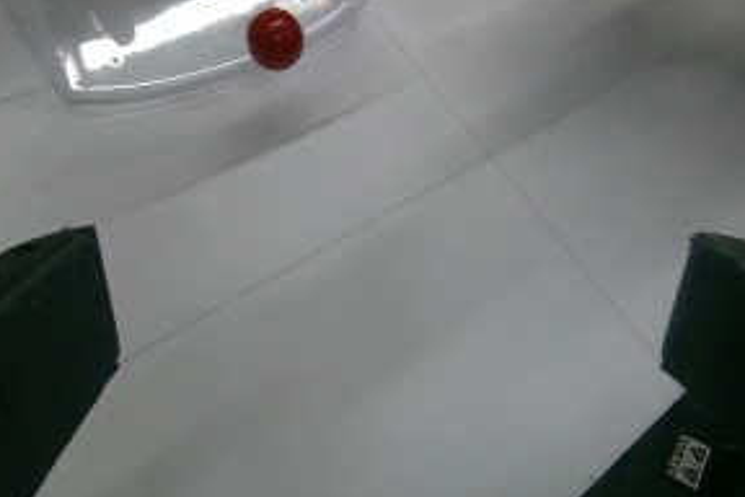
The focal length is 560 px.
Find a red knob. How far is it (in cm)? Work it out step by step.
Pixel: (278, 37)
Opposite edges: (249, 38), (303, 38)
Size in pixels = 303 - 249 = 54 px
True size: about 1.6 cm
Distance from the camera = focal length * true size / size in pixels = 560 * 1.6 / 54 = 16.6 cm
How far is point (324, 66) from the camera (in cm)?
20.7
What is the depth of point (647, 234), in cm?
21.3
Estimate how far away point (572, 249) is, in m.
0.202
